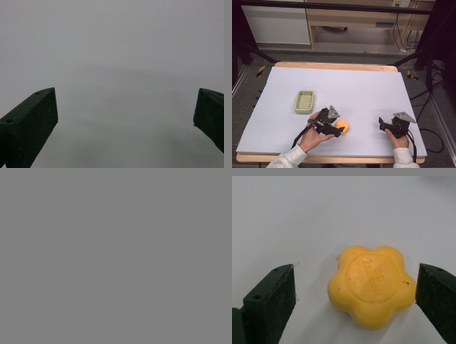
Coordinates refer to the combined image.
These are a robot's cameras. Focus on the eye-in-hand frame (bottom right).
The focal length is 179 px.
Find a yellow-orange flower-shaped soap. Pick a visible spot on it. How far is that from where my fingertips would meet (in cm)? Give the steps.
Where the fingertips would meet: pixel (352, 276), depth ≈ 11.4 cm
Yellow-orange flower-shaped soap: pixel (371, 286), depth ≈ 12.4 cm
Forward = object depth − fingertip depth = 12.4 − 11.4 = 1.0 cm
Right of the fingertips ≈ 1.4 cm
Down from the fingertips ≈ 0.7 cm
Straight-line distance = √(forward² + right² + down²) = √(1.0² + 1.4² + 0.7²) = 1.9 cm
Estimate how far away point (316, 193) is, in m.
0.209
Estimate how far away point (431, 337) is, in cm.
14.1
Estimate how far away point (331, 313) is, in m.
0.151
